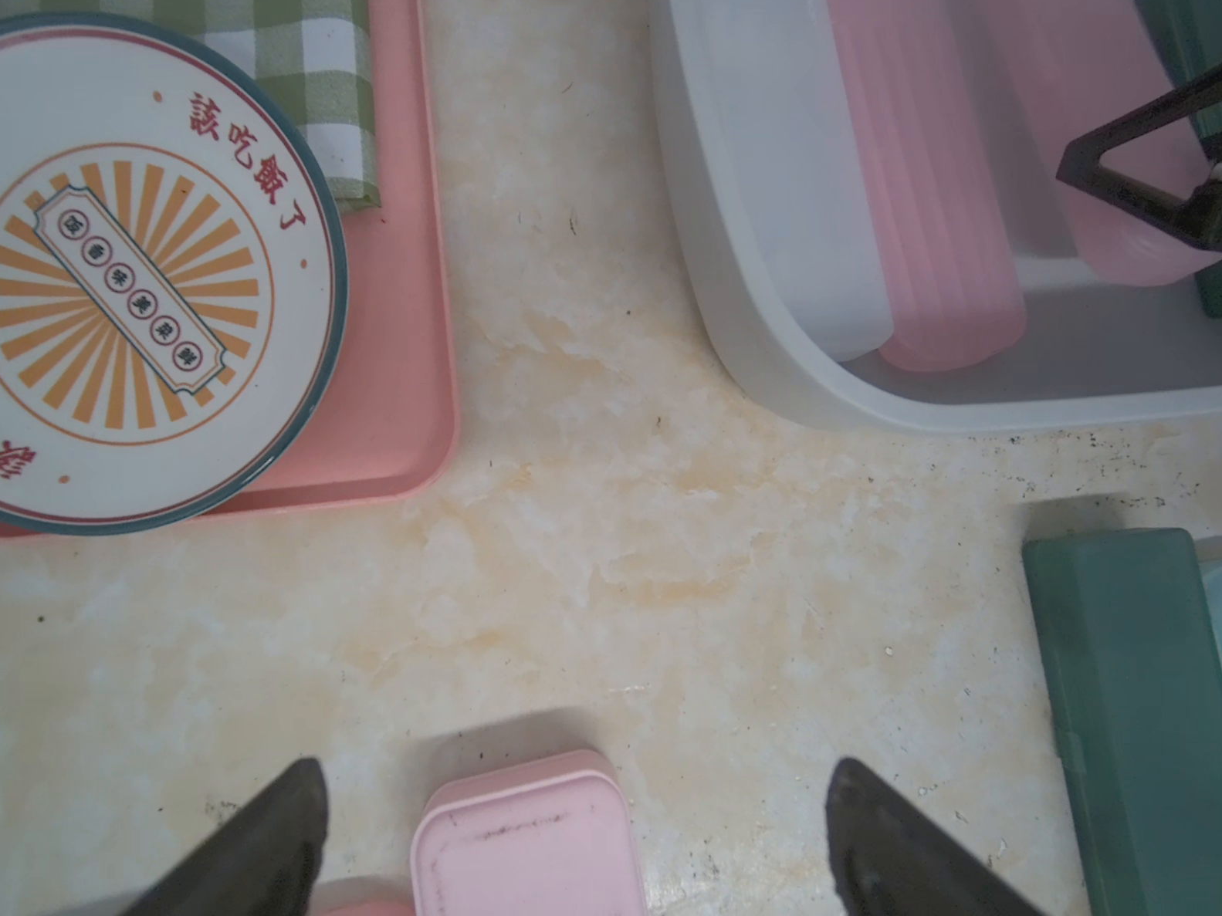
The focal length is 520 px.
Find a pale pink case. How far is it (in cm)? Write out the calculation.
Position in the image: (524, 840)
Edge pixels: (414, 832), (631, 832)
Apparent span = 631 − 414 = 217 px
Real span ≈ 8.7 cm
Distance from the camera = focal length × real span / apparent span = 520 × 8.7 / 217 = 20.8 cm
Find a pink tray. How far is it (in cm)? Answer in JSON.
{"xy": [395, 309], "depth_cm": 25.6}
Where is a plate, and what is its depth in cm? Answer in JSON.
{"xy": [74, 272], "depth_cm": 22.8}
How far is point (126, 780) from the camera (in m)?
0.220
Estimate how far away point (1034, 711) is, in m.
0.264
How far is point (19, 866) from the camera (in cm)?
21.3
